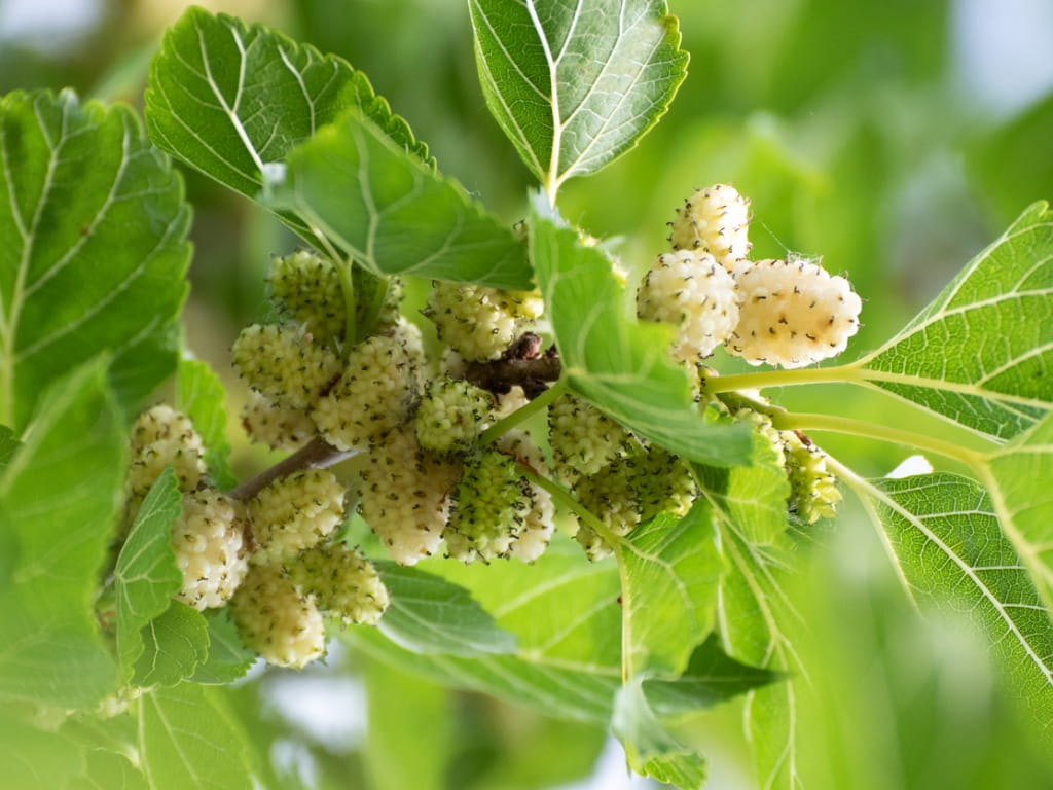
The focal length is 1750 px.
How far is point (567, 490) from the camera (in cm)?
29.2
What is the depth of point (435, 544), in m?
0.29
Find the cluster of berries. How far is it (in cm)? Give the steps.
Position in the image: (257, 545)
Endpoints: (133, 434), (375, 621)
Size in the image = sqrt((375 - 133)^2 + (621 - 434)^2) = 306 px
Actual size ≈ 5.1 cm
Distance = focal length * actual size / size in the image = 1750 * 5.1 / 306 = 29.2 cm
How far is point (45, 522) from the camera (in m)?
0.23
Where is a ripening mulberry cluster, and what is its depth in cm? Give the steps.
Position in the image: (742, 292)
Endpoints: (662, 254), (847, 340)
Size in the image = sqrt((847 - 662)^2 + (340 - 254)^2) = 204 px
Actual size ≈ 3.3 cm
Distance = focal length * actual size / size in the image = 1750 * 3.3 / 204 = 28.3 cm
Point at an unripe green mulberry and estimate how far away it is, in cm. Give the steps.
Position in the image: (793, 314)
Endpoints: (738, 319), (862, 306)
Size in the image = sqrt((862 - 738)^2 + (319 - 306)^2) = 125 px
Actual size ≈ 2.0 cm
Distance = focal length * actual size / size in the image = 1750 * 2.0 / 125 = 28.0 cm
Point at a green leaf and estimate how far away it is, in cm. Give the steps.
Position in the image: (251, 100)
Endpoints: (149, 83), (426, 146)
Size in the image = sqrt((426 - 149)^2 + (146 - 83)^2) = 284 px
Actual size ≈ 4.6 cm
Distance = focal length * actual size / size in the image = 1750 * 4.6 / 284 = 28.3 cm
